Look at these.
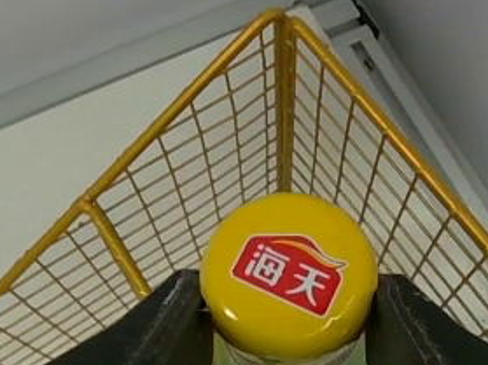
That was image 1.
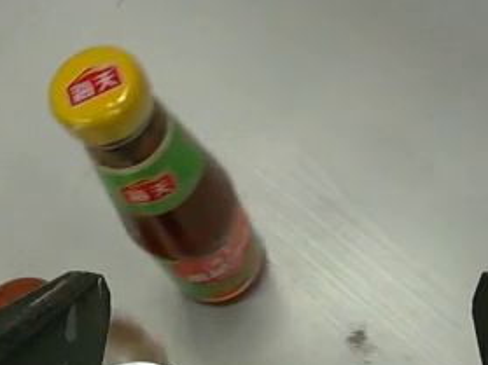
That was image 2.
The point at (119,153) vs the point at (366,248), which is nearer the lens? The point at (119,153)
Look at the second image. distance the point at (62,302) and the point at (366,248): 27.8 cm
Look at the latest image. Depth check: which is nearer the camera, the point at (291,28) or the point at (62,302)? The point at (62,302)
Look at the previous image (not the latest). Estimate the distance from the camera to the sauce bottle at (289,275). 12.3 cm
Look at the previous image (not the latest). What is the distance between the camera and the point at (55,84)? 48.3 cm
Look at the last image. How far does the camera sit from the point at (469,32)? 43.2 cm
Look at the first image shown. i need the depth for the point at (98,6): 45.6 cm
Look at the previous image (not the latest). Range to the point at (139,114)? 45.3 cm
